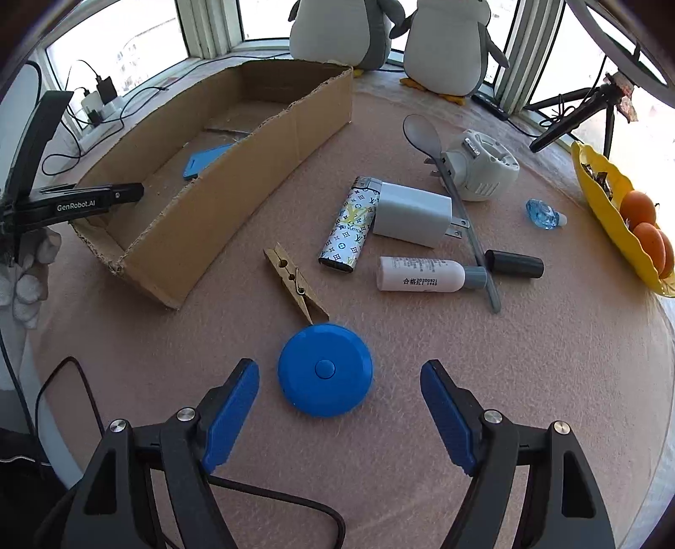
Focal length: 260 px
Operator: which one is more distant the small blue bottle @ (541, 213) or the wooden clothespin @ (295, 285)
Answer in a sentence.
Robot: Comparing the small blue bottle @ (541, 213) with the wooden clothespin @ (295, 285), the object at greater depth is the small blue bottle.
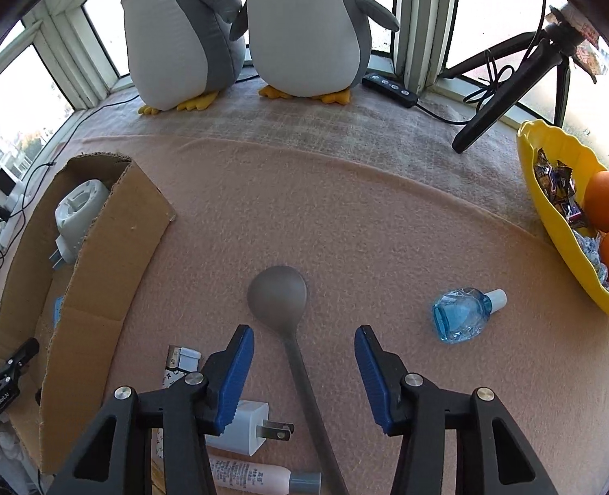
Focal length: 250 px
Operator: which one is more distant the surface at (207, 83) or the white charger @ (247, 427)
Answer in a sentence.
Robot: Comparing the surface at (207, 83) with the white charger @ (247, 427), the object at greater depth is the surface at (207, 83).
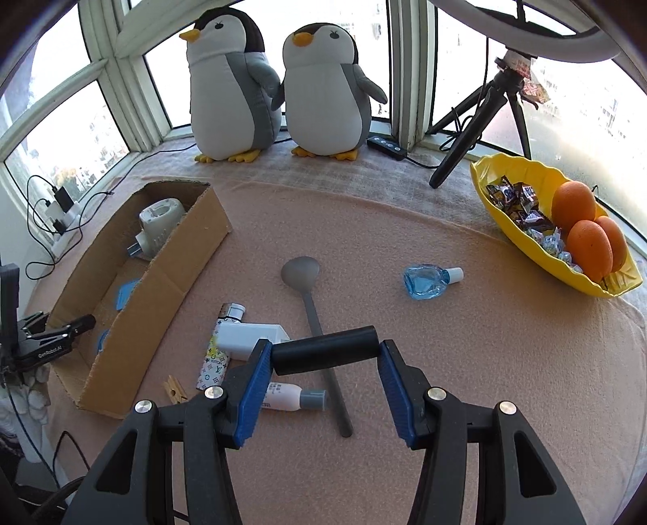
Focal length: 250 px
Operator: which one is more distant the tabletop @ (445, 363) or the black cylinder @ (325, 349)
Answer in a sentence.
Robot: Comparing the tabletop @ (445, 363) with the black cylinder @ (325, 349), the object at greater depth is the tabletop.
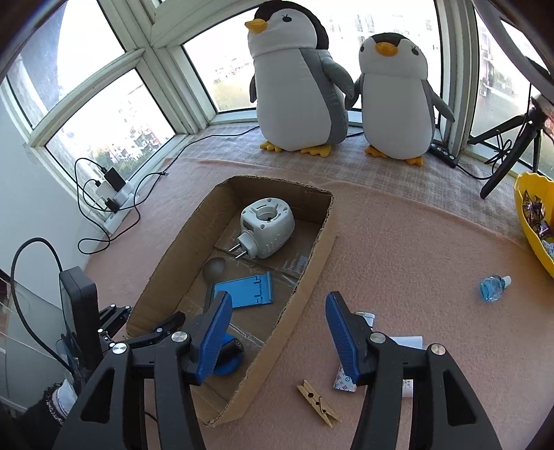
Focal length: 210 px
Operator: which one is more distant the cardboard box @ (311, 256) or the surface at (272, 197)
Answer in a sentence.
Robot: Comparing the cardboard box @ (311, 256) with the surface at (272, 197), the object at greater depth is the surface at (272, 197).
